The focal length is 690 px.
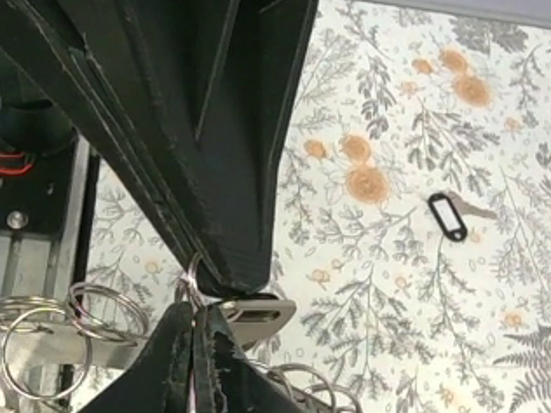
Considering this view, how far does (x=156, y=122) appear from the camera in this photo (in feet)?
0.464

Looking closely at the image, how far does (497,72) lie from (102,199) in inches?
17.28

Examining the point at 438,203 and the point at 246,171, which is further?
the point at 438,203

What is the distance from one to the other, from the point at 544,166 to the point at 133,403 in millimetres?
653

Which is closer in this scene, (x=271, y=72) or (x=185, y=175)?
(x=185, y=175)

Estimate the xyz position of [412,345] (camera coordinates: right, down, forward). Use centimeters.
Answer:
(10.4, 10.8, 53.7)

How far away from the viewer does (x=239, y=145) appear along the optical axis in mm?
162

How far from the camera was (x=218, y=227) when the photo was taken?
0.149 metres

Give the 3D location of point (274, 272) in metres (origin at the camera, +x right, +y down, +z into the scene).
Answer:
(-0.002, 0.053, 0.543)

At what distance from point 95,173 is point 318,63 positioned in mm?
254

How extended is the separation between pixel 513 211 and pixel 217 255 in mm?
537

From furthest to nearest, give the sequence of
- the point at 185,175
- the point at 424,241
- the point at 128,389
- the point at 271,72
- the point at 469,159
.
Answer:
1. the point at 469,159
2. the point at 424,241
3. the point at 271,72
4. the point at 185,175
5. the point at 128,389

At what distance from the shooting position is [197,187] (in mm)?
147

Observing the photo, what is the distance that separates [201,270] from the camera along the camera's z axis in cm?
15.4

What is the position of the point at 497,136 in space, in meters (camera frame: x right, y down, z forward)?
(0.212, -0.066, 0.686)

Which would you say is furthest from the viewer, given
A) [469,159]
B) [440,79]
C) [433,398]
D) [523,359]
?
[440,79]

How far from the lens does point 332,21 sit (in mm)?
723

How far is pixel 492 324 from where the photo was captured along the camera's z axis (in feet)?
1.854

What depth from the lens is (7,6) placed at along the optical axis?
13.8cm

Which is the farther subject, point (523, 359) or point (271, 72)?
point (523, 359)

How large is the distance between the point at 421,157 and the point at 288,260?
0.584 feet

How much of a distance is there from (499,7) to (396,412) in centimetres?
55.8

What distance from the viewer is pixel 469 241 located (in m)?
0.606
